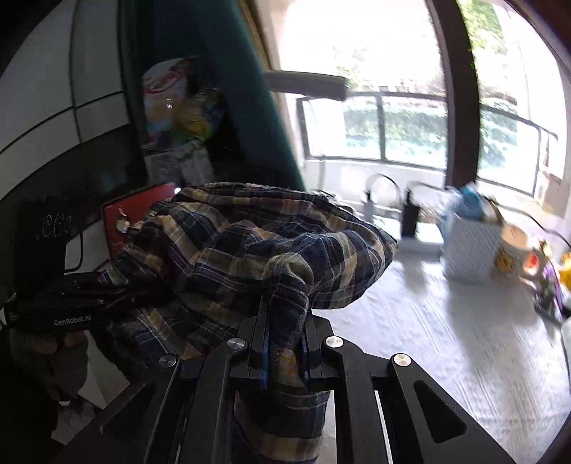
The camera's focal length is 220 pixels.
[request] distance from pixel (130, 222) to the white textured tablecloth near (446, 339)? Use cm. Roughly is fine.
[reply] 66 cm
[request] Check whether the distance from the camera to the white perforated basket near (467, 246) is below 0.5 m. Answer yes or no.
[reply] yes
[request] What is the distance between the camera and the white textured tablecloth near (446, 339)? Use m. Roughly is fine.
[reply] 0.21 m
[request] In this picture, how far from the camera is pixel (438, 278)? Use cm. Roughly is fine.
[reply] 30 cm
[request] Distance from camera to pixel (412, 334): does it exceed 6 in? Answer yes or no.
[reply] yes
